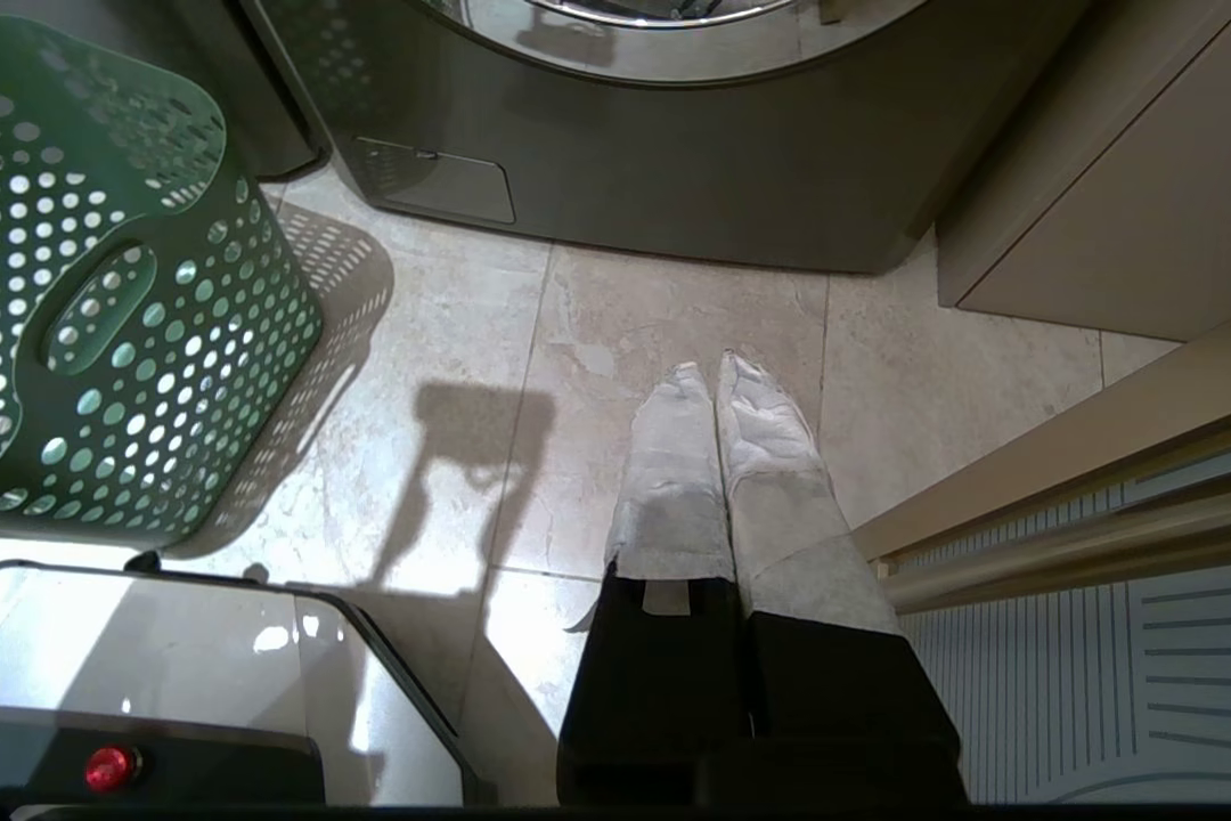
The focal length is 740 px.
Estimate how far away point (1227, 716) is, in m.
0.28
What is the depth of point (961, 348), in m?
0.84
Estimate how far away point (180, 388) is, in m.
0.60
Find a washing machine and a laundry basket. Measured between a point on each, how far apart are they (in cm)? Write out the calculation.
Washing machine: at (756, 132), depth ~ 63.3 cm
Laundry basket: at (132, 425), depth ~ 57.0 cm
Difference in the image plane ~ 55.5 cm
Depth difference = 63.3 - 57.0 = 6.3 cm
Distance = sqrt(difference in the image plane**2 + depth difference**2) = sqrt(55.5**2 + 6.3**2) = 55.9 cm
